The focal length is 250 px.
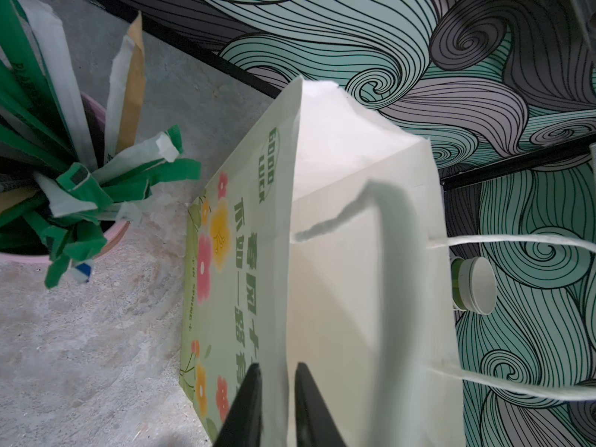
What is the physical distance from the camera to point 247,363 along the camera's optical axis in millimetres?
116

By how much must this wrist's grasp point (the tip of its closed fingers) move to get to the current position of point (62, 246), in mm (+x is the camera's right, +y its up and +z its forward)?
(-92, 44, 7)

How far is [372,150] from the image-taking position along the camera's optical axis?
0.178m

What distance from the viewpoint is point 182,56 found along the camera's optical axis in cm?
35.8

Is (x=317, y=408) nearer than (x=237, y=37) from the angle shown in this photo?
Yes

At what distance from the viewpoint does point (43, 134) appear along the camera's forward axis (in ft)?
0.477

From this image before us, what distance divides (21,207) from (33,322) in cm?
17.5

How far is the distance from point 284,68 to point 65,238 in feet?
1.445

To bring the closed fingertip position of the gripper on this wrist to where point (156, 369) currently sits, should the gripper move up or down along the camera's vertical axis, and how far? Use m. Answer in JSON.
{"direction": "down", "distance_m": 0.107}

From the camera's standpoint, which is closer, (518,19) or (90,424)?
(90,424)

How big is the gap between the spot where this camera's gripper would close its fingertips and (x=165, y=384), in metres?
0.271

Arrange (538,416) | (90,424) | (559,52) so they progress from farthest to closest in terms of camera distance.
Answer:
(538,416)
(559,52)
(90,424)

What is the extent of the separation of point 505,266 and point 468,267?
0.396 meters

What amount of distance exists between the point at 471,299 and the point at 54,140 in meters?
0.530

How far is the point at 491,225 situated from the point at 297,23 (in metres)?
0.713

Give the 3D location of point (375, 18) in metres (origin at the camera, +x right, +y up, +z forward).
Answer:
(0.109, 0.274, 0.377)

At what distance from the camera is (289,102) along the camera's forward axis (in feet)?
0.375

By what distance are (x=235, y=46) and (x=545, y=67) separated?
513 millimetres

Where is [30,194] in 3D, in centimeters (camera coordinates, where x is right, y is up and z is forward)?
(-15.7, 1.6, 13.5)

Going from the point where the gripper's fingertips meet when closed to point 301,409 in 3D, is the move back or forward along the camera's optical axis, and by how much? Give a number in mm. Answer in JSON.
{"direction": "back", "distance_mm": 18}

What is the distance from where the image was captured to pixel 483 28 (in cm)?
39.5

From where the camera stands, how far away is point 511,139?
0.652 metres

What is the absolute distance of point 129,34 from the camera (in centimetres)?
11.2

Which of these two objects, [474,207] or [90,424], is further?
[474,207]

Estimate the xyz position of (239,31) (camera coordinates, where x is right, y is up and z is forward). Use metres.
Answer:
(-0.091, 0.274, 0.383)

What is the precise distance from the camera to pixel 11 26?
0.108 metres

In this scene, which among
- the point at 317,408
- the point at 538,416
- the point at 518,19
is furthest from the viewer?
the point at 538,416
